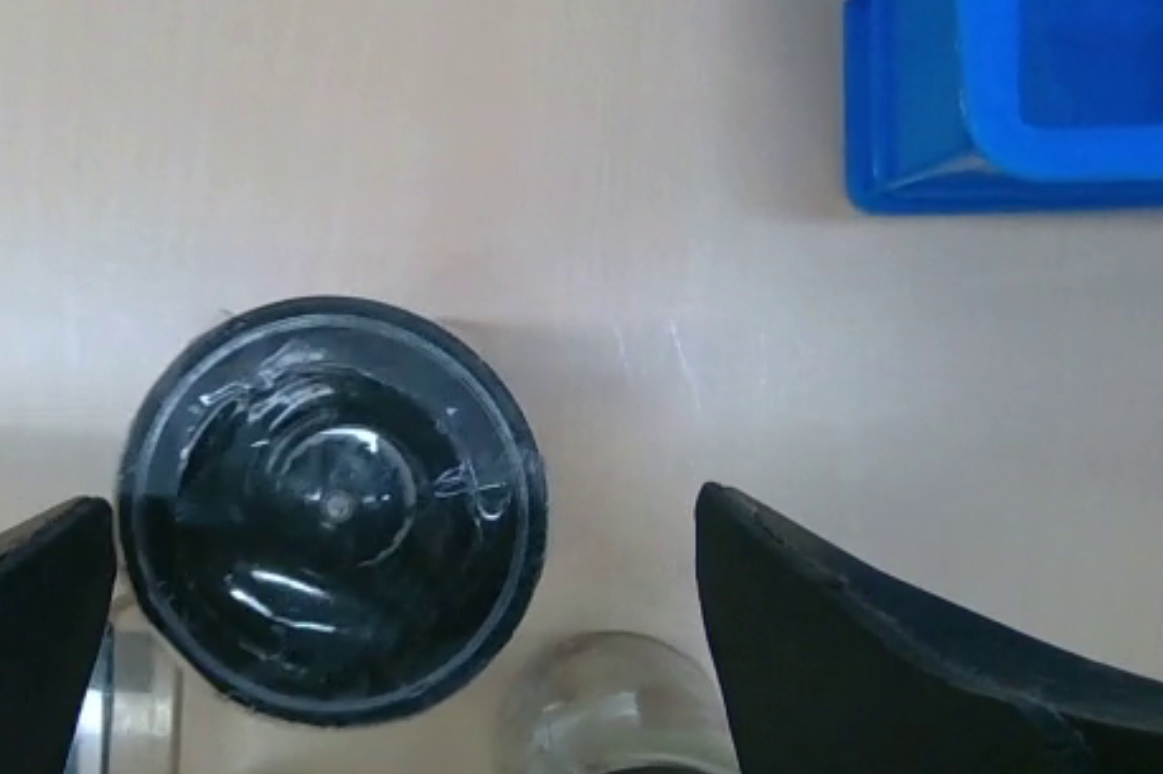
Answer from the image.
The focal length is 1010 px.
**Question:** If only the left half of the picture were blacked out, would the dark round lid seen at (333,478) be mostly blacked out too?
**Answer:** yes

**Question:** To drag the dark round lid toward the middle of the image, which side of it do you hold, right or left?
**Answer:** right

